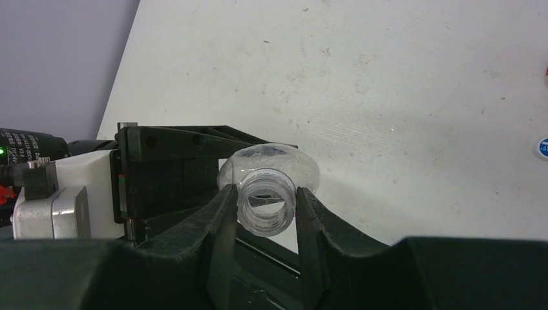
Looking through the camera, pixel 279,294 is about 19.4 inches away.
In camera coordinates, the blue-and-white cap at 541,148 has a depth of 14.0 inches.
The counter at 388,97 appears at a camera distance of 17.7 inches.
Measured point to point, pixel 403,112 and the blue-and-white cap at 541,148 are 6.8 inches apart.
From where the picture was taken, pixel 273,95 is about 20.9 inches away.
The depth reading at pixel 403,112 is 17.2 inches.
